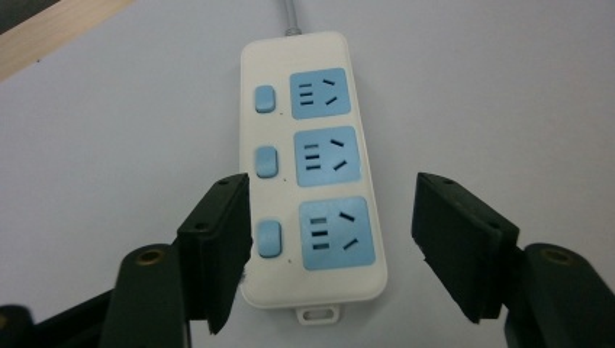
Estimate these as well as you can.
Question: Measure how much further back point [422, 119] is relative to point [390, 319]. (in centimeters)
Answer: Taking point [390, 319] as the reference, point [422, 119] is farther away by 4.7 cm.

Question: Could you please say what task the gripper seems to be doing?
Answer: Reaching to grasp a power strip

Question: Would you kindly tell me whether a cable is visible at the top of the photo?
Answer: Yes, a grey cable is visible at the top.

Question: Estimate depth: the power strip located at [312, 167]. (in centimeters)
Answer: Measured from the camera, the power strip located at [312, 167] is 17.1 cm away.

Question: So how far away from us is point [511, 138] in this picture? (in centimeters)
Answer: The camera is separated from point [511, 138] by 20.2 cm.

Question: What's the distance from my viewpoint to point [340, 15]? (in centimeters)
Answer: Point [340, 15] sits 25.8 cm from the camera.

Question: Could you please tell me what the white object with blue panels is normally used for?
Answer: It is normally used to supply electricity to several plugged-in devices.

